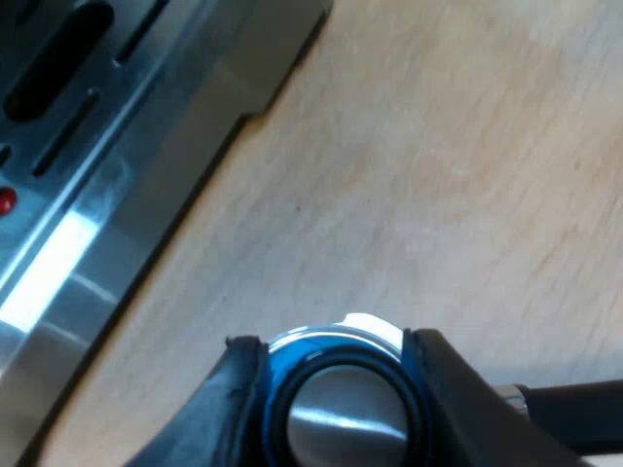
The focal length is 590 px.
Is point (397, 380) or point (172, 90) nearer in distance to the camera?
point (397, 380)

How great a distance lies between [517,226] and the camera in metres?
0.232

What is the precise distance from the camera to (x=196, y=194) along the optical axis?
9.92 inches

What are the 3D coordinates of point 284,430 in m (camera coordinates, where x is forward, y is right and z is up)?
(0.094, -0.006, -0.029)

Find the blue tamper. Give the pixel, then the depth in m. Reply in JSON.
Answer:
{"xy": [343, 409], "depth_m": 0.093}

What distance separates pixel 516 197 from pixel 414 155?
4.5 cm

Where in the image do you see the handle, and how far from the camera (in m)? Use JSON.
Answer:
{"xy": [573, 413], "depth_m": 0.174}

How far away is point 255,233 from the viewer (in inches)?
9.51

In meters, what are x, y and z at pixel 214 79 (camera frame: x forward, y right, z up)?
(0.215, -0.038, 0.061)

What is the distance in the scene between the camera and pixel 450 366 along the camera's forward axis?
0.098 meters

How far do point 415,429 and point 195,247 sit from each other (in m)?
0.166

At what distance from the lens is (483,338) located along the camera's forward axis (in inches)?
8.56

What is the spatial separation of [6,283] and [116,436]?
7.1 cm

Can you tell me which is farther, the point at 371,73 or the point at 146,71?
the point at 371,73

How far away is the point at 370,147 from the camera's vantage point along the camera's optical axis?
251 millimetres

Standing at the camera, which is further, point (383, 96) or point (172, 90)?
point (383, 96)

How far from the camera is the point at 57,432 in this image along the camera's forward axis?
22.0 centimetres

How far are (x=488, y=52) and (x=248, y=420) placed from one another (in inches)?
8.73

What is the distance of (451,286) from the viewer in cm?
22.6
